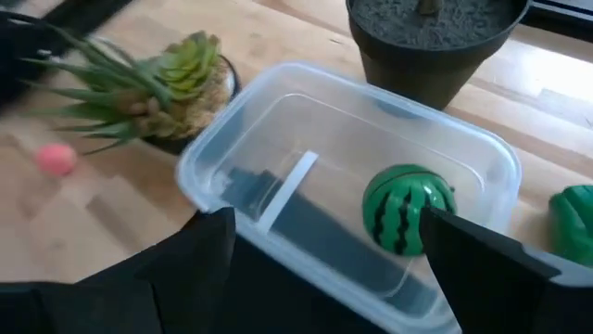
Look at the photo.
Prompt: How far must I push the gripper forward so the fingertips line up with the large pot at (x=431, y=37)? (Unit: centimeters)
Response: 13.5 cm

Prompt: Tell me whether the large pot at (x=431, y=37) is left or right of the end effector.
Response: Right

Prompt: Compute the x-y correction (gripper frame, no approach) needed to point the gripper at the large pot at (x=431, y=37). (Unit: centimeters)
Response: 8.0 cm right and 6.8 cm up

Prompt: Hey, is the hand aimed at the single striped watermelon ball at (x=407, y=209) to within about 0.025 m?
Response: No

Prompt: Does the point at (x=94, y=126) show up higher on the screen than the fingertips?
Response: Yes

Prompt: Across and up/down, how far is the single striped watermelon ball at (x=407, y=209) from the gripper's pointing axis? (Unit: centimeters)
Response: 5.2 cm right and 3.1 cm down

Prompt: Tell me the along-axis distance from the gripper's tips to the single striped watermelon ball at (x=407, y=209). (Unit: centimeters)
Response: 6.3 cm

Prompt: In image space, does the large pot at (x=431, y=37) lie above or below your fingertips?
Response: Above

